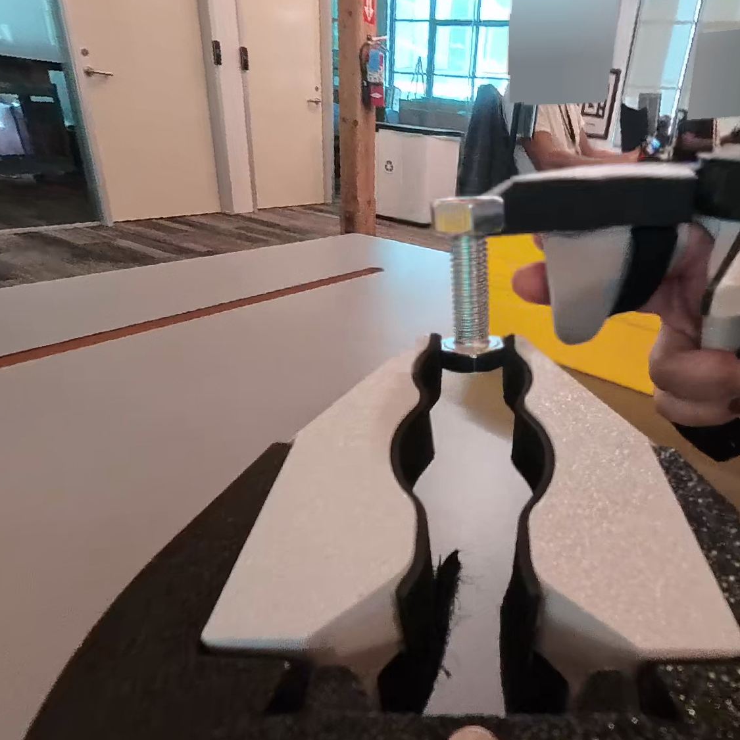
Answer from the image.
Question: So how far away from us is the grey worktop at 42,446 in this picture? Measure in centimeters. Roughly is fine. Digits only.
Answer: 31

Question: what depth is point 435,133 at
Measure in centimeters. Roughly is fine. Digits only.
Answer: 437

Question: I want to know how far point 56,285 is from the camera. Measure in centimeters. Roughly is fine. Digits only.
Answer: 56

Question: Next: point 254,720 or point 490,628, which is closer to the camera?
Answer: point 254,720

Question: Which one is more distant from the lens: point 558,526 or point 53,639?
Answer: point 53,639

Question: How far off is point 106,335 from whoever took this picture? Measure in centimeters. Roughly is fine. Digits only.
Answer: 46

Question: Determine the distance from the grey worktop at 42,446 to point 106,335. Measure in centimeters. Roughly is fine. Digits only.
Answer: 17

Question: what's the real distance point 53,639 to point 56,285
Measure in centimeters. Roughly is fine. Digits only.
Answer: 44

